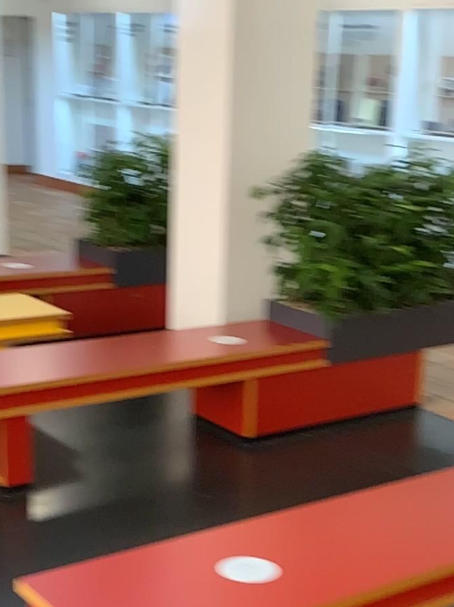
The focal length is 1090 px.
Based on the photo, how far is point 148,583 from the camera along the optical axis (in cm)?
256

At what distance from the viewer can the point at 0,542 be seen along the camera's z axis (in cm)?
381

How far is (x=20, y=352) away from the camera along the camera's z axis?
15.2 ft

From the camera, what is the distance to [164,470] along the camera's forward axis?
14.5 ft

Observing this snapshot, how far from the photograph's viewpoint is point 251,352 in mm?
4822

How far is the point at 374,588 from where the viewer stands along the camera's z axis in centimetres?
258

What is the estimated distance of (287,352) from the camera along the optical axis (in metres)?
4.87
